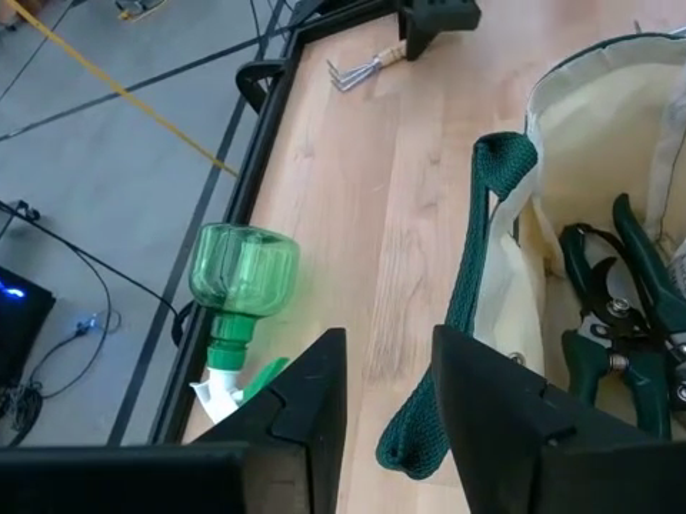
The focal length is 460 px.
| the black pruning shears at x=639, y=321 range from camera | 25 centimetres |
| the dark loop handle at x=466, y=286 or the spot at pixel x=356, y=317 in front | The dark loop handle at x=466, y=286 |
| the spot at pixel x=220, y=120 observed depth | 243 centimetres |
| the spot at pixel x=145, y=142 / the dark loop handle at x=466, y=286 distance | 288 centimetres |
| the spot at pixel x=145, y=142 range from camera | 270 centimetres |
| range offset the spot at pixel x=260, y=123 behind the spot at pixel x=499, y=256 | 36 centimetres |
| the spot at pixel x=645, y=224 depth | 28 centimetres |
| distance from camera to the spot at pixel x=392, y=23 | 57 centimetres |
